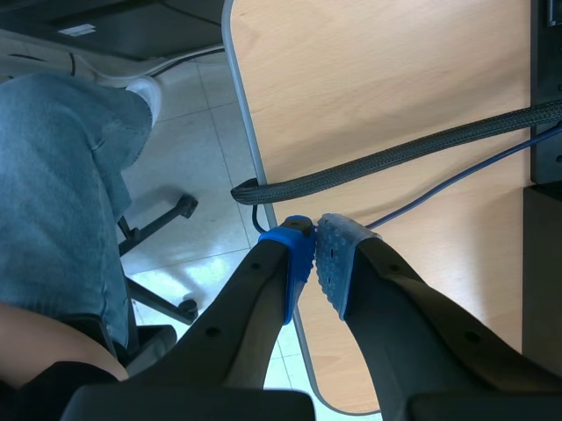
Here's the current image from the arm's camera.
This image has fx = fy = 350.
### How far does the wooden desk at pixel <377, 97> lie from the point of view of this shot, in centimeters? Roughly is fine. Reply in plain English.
From the viewpoint of this photo, the wooden desk at pixel <377, 97> is 29cm away.

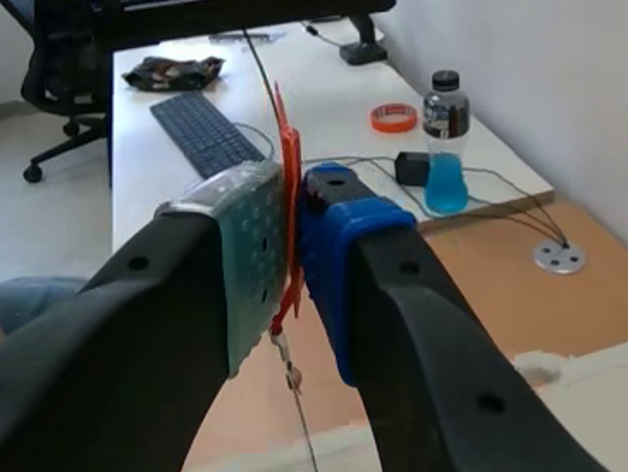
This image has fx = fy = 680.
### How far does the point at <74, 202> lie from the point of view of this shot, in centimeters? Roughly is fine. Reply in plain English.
From the viewpoint of this photo, the point at <74, 202> is 257cm away.

